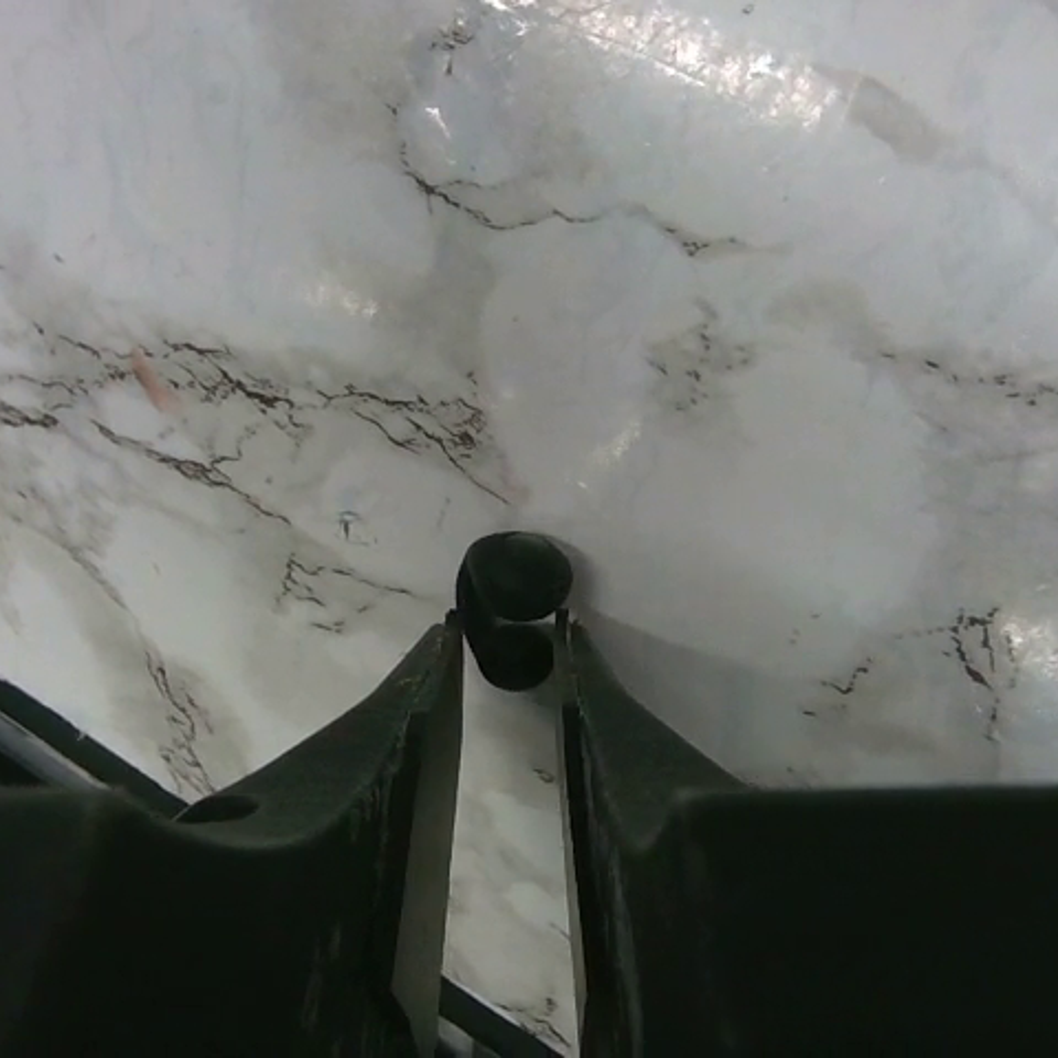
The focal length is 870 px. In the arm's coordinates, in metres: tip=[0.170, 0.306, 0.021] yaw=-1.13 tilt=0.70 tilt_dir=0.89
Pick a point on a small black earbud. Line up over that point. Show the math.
Small black earbud: at (516, 574)
Going straight down, the gripper lands at: (508, 648)
Error right in the picture ≈ 0.002 m
Error up in the picture ≈ 0.013 m
Picture right, in the arm's axes = (cos(yaw), sin(yaw)) = (cos(-1.13), sin(-1.13)) = (0.427, -0.904)
Picture up, in the arm's axes = (-sin(yaw), cos(yaw)) = (0.904, 0.427)
Move = error right × picture right + error up × picture up = 0.002 × (0.427, -0.904) + 0.013 × (0.904, 0.427) = (0.013, 0.004) m
Goal = tip + move = (0.170, 0.306) + (0.013, 0.004) = (0.183, 0.310) m
Distance to move = √(0.013² + 0.004²) = 0.014 m
Already lined up (within 0.02 m)? 0.014 < 0.02, so yes
